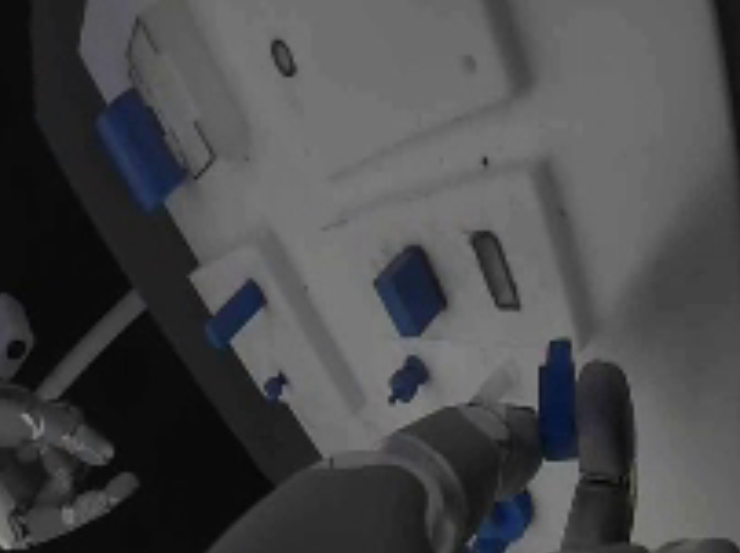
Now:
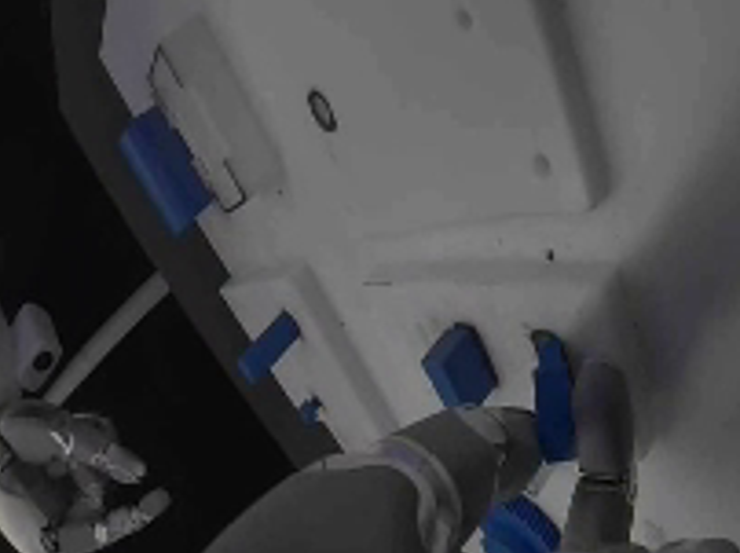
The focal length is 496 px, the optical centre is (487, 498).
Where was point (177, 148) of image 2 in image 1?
[150, 126]
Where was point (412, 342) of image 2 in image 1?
[365, 278]
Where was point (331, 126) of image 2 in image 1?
[291, 71]
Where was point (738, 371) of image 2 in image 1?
[659, 240]
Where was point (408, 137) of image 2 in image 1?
[358, 66]
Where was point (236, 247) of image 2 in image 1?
[204, 228]
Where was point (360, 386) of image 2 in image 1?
[321, 348]
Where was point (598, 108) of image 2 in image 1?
[517, 12]
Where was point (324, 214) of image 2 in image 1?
[286, 169]
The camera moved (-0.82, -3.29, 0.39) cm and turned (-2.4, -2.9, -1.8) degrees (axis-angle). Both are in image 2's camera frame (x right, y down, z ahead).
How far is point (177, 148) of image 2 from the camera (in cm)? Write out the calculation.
In image 1: (150, 126)
Lens distortion: too large to triangulate
Depth ~ 20.9 cm
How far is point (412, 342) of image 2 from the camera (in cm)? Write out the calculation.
In image 1: (365, 278)
Lens distortion: too large to triangulate
Depth ~ 18.9 cm
